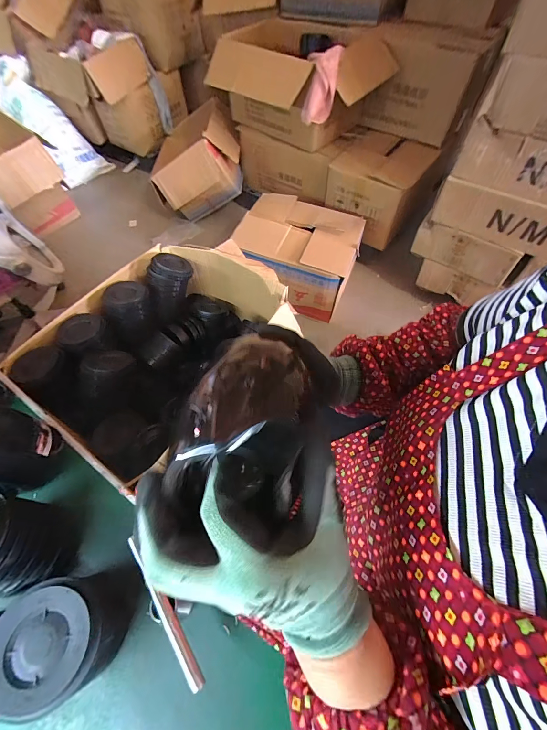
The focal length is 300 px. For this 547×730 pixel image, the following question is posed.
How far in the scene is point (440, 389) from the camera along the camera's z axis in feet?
0.974

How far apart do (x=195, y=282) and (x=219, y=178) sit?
50.50 inches

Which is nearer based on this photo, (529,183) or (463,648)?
(463,648)

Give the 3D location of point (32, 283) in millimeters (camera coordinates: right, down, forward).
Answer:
(-1053, -355, 1295)

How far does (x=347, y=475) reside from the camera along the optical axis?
0.449m

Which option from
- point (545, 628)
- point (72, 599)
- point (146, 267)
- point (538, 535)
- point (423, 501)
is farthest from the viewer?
point (146, 267)

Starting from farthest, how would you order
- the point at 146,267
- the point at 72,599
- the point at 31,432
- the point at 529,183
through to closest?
the point at 529,183, the point at 146,267, the point at 31,432, the point at 72,599

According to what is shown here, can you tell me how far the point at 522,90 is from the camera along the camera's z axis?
927mm

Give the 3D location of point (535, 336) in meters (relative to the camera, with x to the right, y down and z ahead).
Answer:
(0.212, -0.023, 0.239)

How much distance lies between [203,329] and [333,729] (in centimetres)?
86.4

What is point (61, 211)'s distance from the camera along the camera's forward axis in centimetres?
216.8

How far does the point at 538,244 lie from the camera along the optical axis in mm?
1184

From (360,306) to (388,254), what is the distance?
353 millimetres

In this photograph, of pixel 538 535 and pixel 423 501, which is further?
pixel 423 501

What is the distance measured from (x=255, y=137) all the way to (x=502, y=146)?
137.5 centimetres

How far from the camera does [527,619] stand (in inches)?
6.36

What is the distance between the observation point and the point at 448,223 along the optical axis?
1.333m

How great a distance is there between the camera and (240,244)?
5.110 feet

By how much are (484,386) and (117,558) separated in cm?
59.3

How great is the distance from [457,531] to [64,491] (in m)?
0.627

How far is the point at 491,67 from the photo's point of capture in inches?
58.06

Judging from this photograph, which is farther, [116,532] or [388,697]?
[116,532]

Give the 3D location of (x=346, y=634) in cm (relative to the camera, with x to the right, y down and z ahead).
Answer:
(4.5, 16.6, 18.4)
